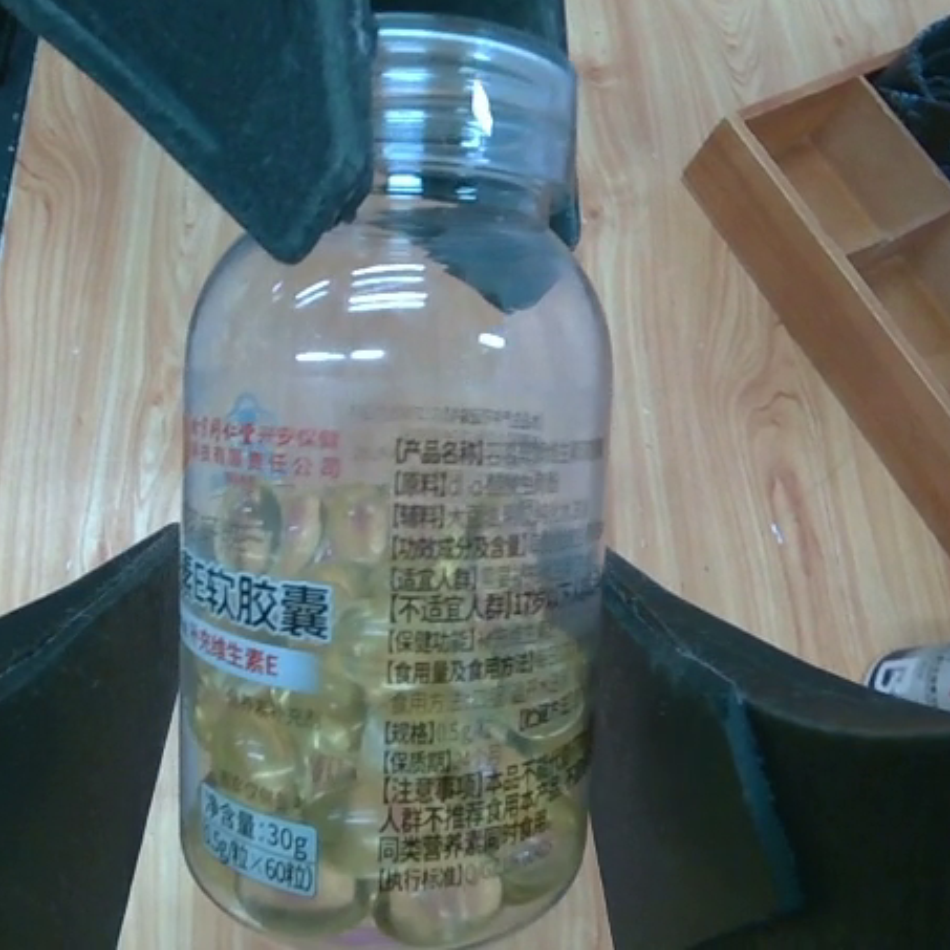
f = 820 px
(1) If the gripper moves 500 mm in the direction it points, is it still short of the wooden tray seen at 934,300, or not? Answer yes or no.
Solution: No.
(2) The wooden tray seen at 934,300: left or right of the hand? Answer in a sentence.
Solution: With respect to the fingers, the wooden tray seen at 934,300 is located on the right.
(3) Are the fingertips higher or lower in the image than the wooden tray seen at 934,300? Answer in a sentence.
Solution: In the image, the fingertips appear lower than the wooden tray seen at 934,300.
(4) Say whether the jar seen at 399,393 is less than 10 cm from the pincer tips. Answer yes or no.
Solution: Yes.
